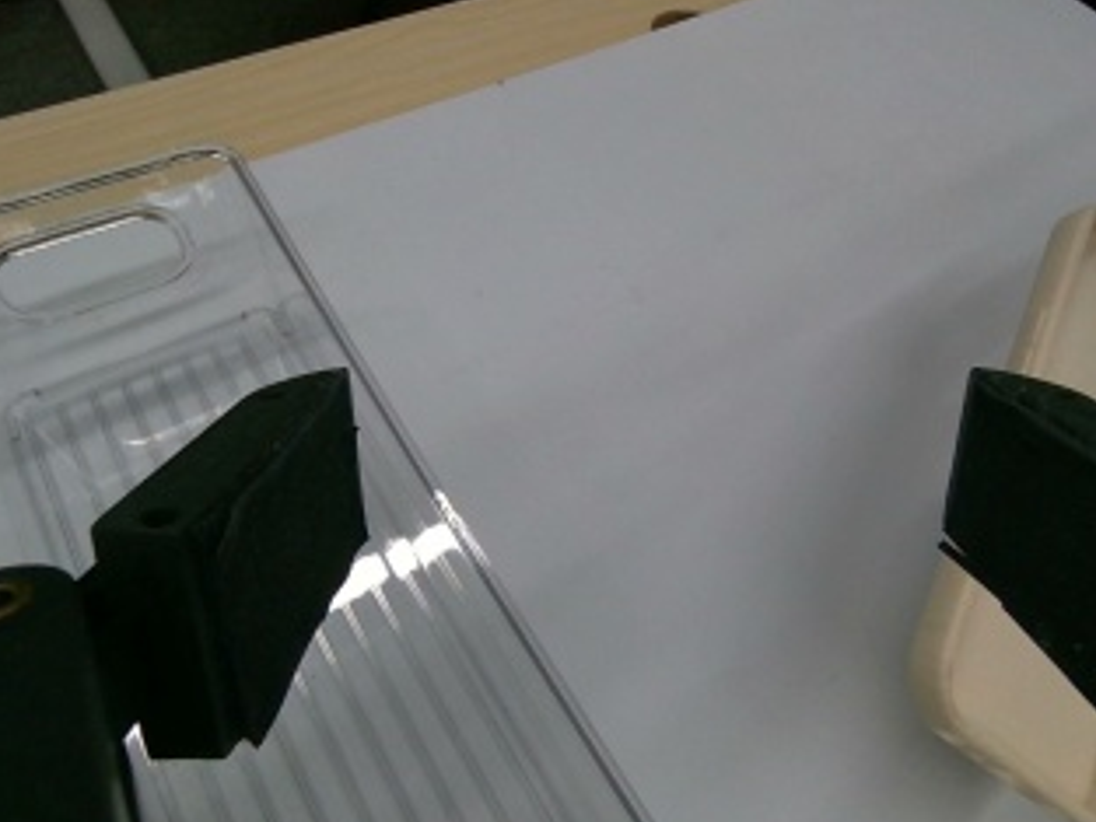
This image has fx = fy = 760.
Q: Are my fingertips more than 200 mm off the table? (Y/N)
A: N
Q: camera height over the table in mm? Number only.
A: 236
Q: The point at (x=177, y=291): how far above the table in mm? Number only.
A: 0
